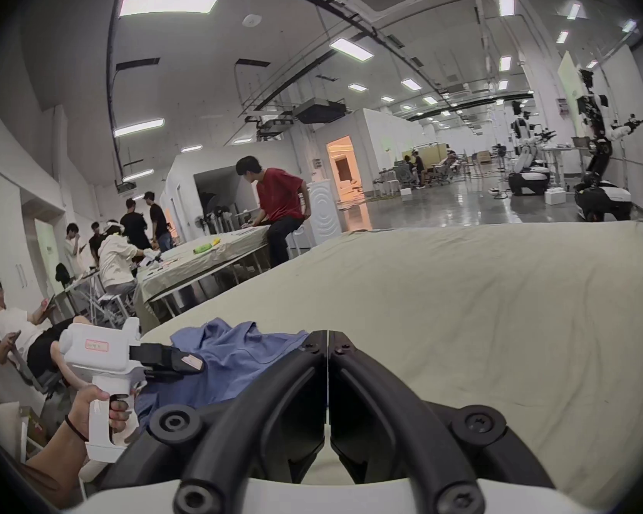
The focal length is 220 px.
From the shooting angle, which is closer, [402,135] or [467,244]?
[467,244]

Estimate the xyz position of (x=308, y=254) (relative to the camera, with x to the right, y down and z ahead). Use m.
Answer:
(-0.062, -0.011, 1.042)

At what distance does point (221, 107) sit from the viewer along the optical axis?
598.2 cm

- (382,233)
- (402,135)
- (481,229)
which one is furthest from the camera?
(402,135)

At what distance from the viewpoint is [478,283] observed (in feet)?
1.338

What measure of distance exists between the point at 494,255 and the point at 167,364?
784mm

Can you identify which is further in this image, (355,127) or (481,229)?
(355,127)

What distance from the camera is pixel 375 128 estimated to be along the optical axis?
6459 mm

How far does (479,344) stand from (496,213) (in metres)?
2.866

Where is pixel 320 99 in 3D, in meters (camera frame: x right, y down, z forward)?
(-0.059, -4.934, 5.734)

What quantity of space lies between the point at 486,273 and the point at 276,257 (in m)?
1.566

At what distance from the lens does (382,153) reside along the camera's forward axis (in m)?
6.658

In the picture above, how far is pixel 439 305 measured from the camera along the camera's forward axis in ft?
1.298

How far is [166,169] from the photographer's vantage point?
23.283 feet

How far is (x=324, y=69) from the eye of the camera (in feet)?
19.387

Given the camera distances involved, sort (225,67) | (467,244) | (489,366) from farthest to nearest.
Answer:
1. (225,67)
2. (467,244)
3. (489,366)

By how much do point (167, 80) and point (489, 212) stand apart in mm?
8109

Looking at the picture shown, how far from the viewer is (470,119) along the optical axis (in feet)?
17.911

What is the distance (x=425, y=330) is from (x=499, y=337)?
0.433ft

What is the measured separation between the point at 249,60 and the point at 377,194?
5.950m

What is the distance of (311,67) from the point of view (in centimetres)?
382.7

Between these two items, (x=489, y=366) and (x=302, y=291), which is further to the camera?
(x=302, y=291)

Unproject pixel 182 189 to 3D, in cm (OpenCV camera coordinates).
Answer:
(-419.8, -196.1, 551.1)
